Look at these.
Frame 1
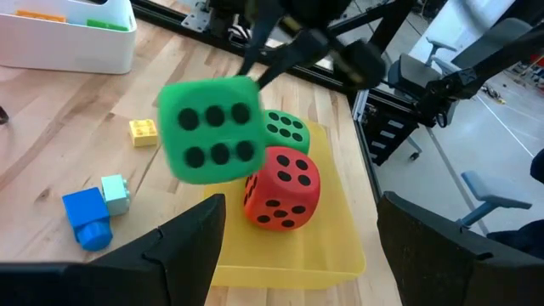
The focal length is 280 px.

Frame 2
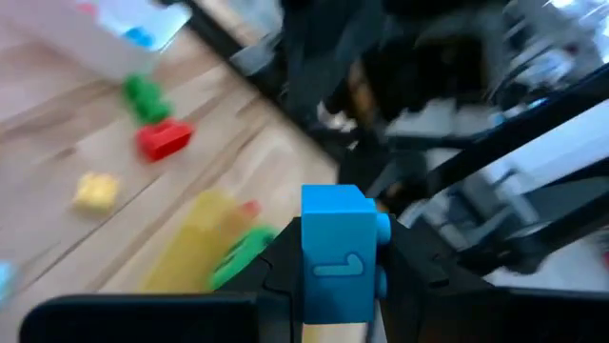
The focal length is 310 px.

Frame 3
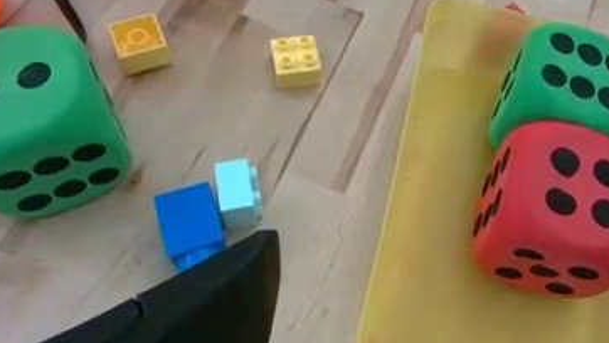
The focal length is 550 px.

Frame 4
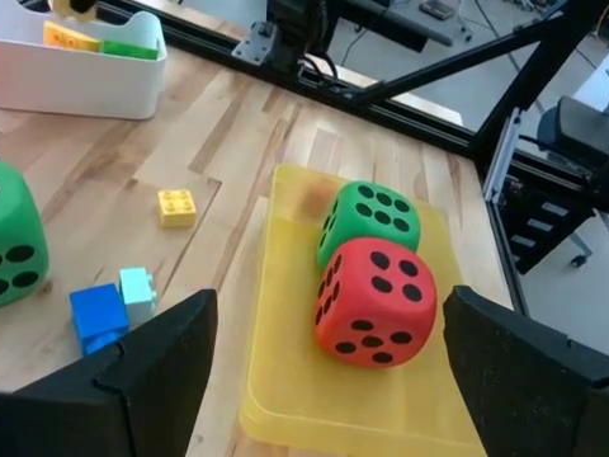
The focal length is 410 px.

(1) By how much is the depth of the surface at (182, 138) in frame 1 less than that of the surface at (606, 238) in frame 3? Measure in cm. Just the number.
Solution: 5.8
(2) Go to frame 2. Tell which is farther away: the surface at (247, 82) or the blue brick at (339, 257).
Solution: surface at (247, 82)
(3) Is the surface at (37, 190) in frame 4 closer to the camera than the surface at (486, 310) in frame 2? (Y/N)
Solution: N
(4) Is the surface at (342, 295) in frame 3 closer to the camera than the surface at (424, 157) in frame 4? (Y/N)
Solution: Y
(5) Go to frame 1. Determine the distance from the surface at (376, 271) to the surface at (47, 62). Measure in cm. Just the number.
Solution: 56.9
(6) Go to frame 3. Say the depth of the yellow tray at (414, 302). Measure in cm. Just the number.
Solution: 33.5
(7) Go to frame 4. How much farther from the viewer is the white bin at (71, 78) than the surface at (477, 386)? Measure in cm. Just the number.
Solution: 34.4
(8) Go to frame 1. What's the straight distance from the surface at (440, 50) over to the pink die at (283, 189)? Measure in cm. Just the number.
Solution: 251.8
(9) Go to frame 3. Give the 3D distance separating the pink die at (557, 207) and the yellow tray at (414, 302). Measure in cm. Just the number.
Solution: 10.9
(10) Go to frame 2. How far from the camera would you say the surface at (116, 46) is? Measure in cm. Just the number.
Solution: 36.4
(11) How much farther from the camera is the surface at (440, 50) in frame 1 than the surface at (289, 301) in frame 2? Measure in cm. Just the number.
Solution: 217.4
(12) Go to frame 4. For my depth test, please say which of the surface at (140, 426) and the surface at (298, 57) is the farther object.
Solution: surface at (298, 57)
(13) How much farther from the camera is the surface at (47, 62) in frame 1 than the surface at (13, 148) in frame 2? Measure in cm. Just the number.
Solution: 10.6
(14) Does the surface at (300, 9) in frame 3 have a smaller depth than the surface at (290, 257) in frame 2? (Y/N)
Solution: N
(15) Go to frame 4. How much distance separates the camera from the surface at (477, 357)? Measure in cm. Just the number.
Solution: 8.7
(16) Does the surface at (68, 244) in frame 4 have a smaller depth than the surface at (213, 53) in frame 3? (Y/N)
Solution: Y
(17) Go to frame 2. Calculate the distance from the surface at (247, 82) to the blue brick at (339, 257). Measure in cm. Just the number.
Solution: 57.3
